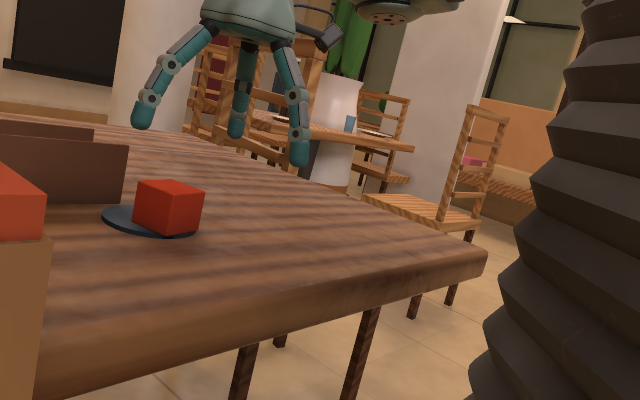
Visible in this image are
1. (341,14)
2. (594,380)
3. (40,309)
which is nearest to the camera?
(40,309)

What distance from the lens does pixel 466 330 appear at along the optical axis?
2.48 meters

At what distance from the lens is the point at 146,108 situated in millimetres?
447

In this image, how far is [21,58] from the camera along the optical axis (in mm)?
5047

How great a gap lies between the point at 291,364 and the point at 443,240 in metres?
1.13

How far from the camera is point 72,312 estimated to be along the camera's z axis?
344 millimetres

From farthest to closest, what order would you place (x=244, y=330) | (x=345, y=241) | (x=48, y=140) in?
(x=345, y=241) > (x=48, y=140) > (x=244, y=330)

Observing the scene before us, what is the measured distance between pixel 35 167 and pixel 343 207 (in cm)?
49.8

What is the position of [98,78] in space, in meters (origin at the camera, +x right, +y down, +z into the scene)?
(-2.441, -1.339, 5.686)

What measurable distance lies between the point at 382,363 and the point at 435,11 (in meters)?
1.54

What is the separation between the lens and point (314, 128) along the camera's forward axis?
272.3 cm

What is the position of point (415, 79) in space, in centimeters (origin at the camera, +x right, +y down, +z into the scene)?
(70.2, -88.6, 379.5)

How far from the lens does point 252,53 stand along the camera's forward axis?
52.2 centimetres

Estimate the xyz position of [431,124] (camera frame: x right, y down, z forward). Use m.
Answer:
(0.803, -0.543, 3.714)

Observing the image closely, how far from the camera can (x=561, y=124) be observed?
0.36 meters

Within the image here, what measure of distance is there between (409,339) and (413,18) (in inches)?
69.33

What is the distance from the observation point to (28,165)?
51.7cm

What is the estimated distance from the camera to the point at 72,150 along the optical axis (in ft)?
1.79

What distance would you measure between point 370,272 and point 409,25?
357.6 cm

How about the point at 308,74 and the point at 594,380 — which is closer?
the point at 594,380

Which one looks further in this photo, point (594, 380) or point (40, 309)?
point (594, 380)

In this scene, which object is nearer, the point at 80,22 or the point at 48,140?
the point at 48,140

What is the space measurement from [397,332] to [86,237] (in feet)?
6.40
